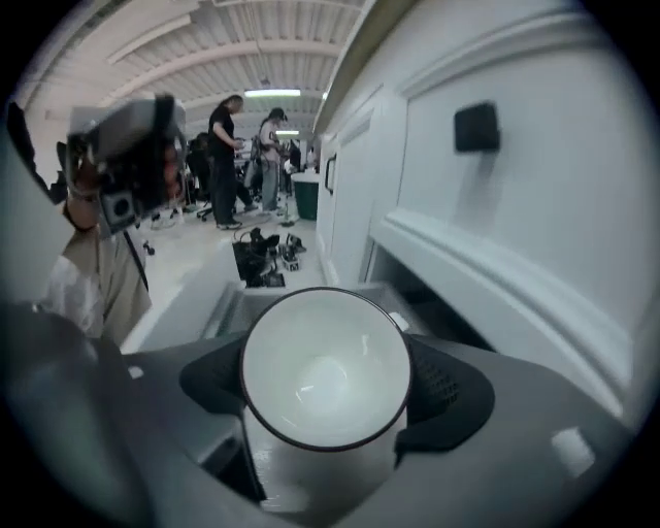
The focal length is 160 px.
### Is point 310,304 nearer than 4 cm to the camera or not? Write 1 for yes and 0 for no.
0

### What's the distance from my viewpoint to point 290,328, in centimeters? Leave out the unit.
8

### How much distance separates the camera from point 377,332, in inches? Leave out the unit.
3

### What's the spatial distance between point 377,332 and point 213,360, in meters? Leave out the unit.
0.08

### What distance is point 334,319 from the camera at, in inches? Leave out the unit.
3

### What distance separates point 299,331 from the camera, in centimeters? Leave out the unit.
8

